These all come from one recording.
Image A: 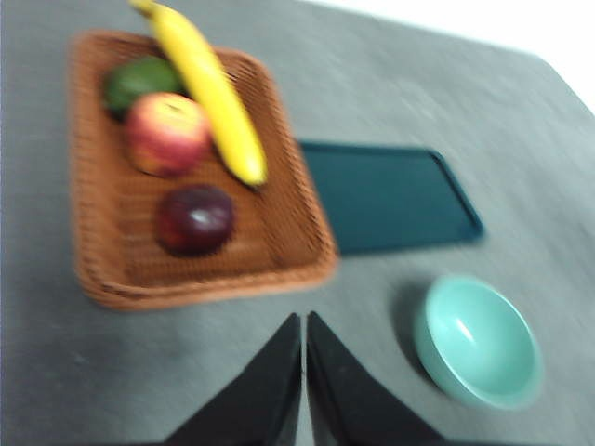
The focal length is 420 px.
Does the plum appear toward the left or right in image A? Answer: Left.
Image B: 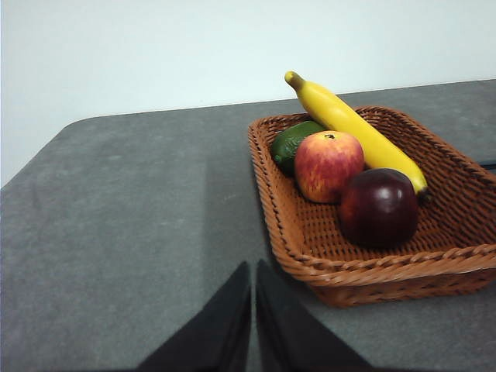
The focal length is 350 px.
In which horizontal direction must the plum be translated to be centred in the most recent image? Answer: Left.
